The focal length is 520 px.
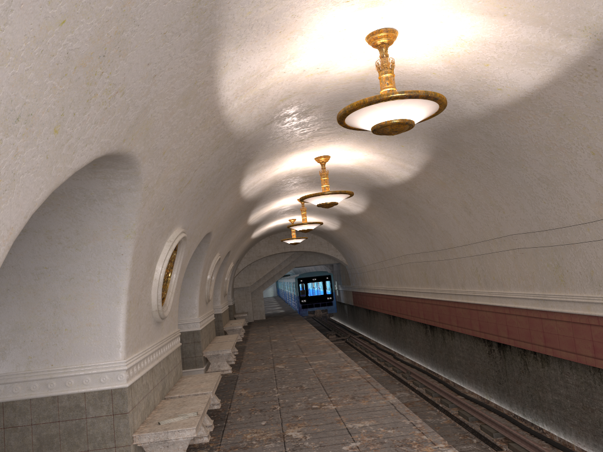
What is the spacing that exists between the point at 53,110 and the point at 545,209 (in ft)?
21.1

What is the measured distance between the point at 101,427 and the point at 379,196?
8.68 meters

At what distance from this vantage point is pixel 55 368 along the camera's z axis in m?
4.97

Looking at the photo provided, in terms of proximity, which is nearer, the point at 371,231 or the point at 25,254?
the point at 25,254

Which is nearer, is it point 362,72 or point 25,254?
point 25,254

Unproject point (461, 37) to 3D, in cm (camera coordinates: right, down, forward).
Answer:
(151, -178, 493)

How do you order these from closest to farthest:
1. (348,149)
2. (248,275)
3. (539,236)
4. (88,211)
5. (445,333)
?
(88,211) → (539,236) → (348,149) → (445,333) → (248,275)

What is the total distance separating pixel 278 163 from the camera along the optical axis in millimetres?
9114

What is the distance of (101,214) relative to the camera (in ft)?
15.2

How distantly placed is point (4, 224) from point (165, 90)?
1542 mm

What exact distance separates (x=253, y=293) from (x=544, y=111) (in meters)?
21.4

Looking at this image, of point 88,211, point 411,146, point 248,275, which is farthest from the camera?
point 248,275

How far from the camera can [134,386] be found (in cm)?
529

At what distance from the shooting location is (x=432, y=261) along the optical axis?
12.5 m

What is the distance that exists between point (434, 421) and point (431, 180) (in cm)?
460

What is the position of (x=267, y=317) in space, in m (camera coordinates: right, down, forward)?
(-1.77, 4.72, 26.89)

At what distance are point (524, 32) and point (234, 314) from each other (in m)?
20.5

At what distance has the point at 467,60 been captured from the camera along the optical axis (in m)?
5.34

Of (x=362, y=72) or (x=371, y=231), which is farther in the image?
(x=371, y=231)

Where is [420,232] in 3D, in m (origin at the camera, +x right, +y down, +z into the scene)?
(2.80, 0.15, 12.31)

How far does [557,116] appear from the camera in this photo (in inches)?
220

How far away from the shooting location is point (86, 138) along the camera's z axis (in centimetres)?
299

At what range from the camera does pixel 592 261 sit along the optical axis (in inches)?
258
